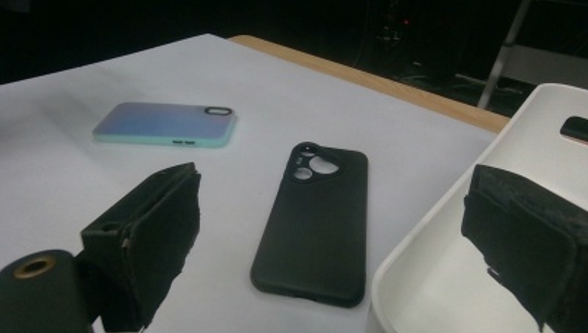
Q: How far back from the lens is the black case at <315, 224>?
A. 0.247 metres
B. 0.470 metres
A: A
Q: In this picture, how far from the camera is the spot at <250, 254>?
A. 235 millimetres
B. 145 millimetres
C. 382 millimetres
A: A
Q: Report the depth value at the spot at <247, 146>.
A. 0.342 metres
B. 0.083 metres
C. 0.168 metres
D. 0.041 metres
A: A
